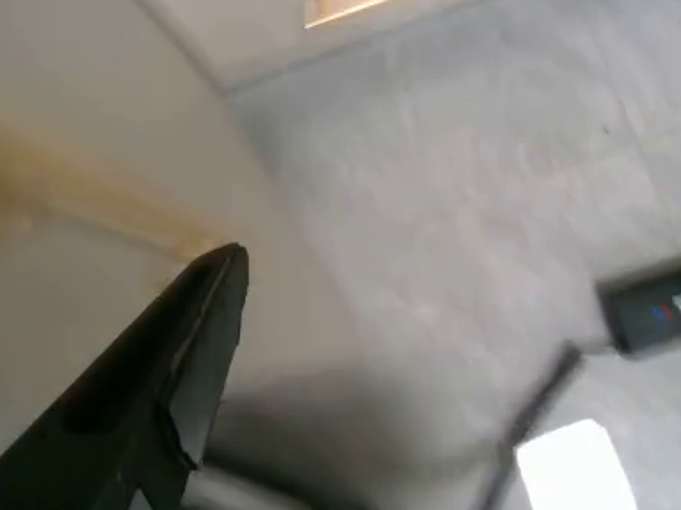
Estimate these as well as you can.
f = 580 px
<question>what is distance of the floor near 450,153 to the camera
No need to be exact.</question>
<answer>About 800 millimeters</answer>
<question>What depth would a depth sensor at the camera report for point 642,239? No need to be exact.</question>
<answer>About 737 millimeters</answer>
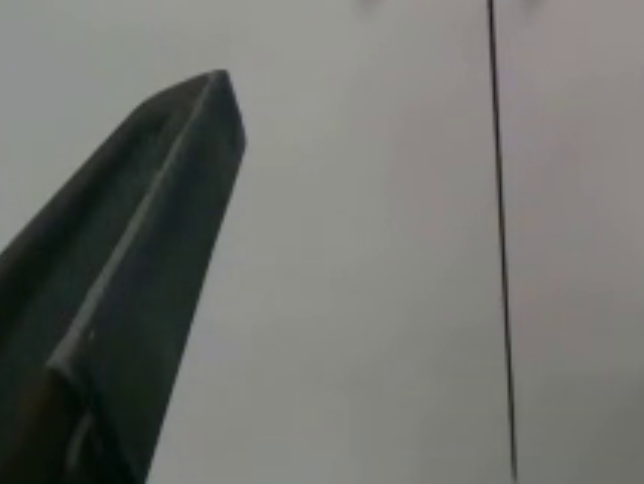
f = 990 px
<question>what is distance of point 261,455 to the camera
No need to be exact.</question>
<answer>About 704 millimeters</answer>
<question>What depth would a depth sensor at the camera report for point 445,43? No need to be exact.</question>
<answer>About 469 millimeters</answer>
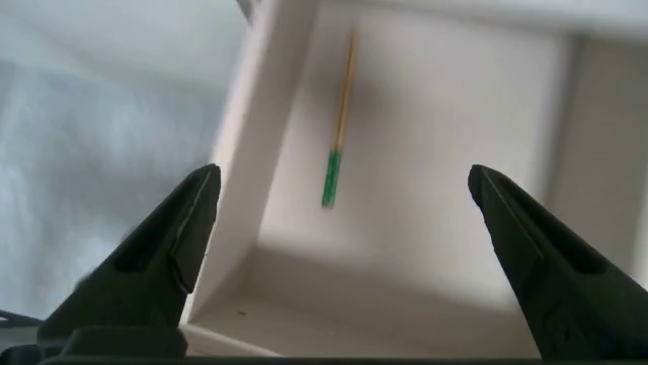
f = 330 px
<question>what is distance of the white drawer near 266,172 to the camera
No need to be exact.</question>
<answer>About 398 millimeters</answer>
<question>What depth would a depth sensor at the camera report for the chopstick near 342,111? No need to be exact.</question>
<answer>About 428 millimeters</answer>
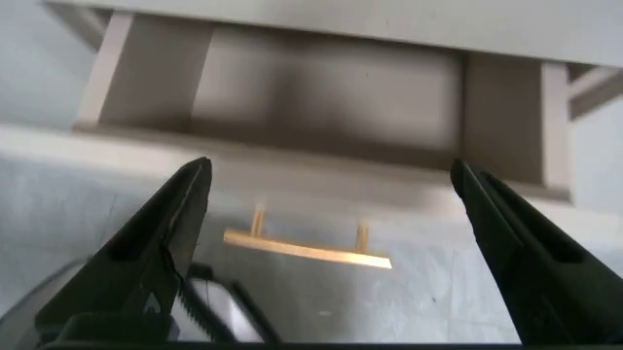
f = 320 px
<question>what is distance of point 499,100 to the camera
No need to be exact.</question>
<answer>About 292 millimeters</answer>
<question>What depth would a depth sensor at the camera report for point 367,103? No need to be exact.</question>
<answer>About 378 millimeters</answer>
